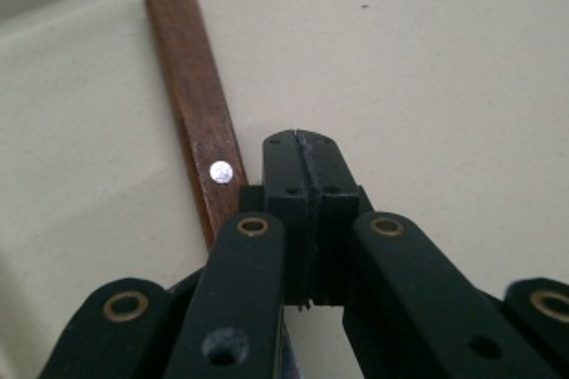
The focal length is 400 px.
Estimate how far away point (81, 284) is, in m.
0.098
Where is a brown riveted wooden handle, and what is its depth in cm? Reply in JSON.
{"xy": [202, 116], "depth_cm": 11.0}
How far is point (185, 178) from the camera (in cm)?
11.1
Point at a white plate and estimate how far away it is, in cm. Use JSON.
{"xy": [447, 54], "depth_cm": 14.7}
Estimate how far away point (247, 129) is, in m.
0.120
